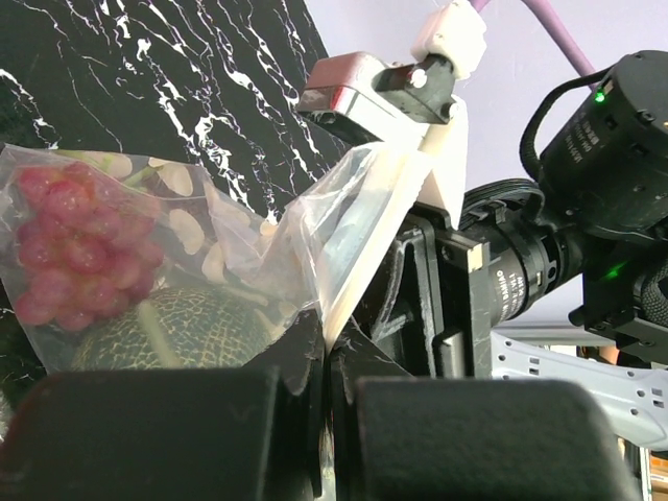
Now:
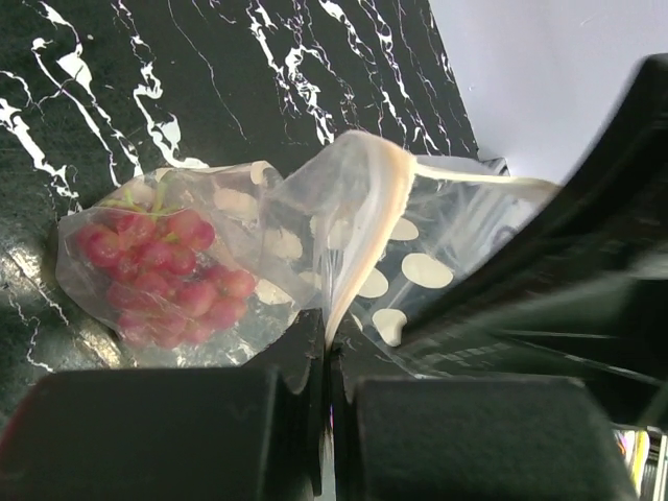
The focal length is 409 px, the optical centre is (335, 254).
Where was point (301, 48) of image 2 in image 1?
[210, 116]
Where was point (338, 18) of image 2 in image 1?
[246, 86]
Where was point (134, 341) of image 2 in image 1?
hidden
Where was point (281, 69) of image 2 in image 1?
[191, 137]
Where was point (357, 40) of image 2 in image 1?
[265, 104]
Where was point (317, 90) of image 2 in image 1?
[228, 154]
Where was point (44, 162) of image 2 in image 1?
out of view
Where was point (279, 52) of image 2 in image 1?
[188, 122]
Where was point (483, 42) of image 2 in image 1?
hidden
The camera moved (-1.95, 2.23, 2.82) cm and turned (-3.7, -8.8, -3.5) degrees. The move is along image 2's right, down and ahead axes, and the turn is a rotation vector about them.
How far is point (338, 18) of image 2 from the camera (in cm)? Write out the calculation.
Match in image 1: (246, 86)
Lens distortion: small
Without the rotation = (246, 86) rotated by (3.7, 8.8, 3.5) degrees = (320, 55)
Disparity in y = 55 - 18 = 37 px
Pixels from centre = 55 - 254 = -199 px
Depth = (focal length × move down - pixels from centre × move ahead) / disparity = (409 × 2.23 - (-199) × 2.82) / 37 = (912.07 - (-561.18)) / 37 = 1473.25 / 37 = 39.8 cm
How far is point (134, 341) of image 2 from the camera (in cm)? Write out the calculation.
Match in image 1: hidden, so can't triangulate
Depth ≈ 25.0 cm
